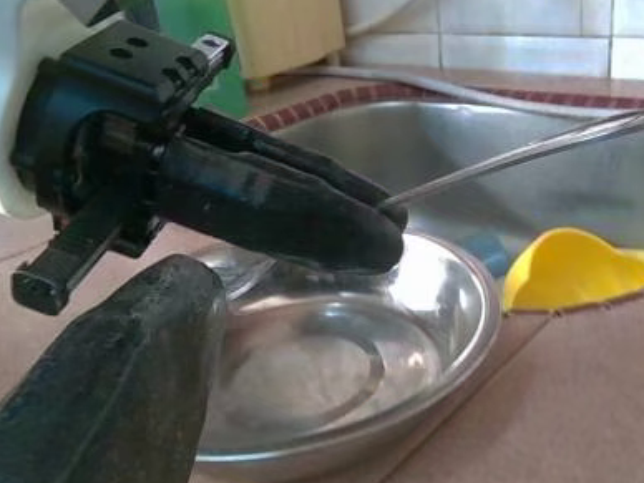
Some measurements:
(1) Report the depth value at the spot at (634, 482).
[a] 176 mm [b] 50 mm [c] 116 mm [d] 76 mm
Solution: a
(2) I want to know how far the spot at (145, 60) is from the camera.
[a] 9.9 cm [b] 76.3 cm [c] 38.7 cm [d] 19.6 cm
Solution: d
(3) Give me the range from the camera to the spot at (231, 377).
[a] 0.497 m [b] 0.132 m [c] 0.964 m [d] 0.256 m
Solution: d
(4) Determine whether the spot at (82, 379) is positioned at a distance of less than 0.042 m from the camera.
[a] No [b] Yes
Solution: a
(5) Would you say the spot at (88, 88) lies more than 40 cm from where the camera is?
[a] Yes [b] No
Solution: b
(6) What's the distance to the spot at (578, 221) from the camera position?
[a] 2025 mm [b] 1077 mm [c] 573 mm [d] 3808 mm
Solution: c
